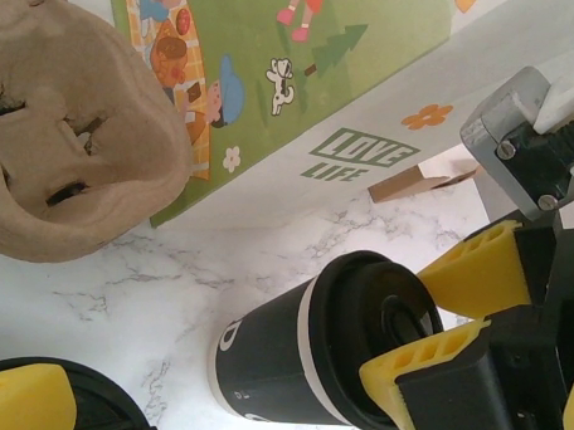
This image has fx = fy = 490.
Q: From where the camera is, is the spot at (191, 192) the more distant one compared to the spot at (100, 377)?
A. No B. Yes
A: B
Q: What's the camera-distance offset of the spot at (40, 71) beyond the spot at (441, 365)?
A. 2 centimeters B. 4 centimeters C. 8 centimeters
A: C
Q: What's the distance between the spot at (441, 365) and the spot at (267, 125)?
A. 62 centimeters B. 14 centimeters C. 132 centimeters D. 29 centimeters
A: B
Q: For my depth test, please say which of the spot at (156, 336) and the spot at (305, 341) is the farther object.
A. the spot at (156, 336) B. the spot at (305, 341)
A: A
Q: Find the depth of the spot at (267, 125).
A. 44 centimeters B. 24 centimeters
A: B
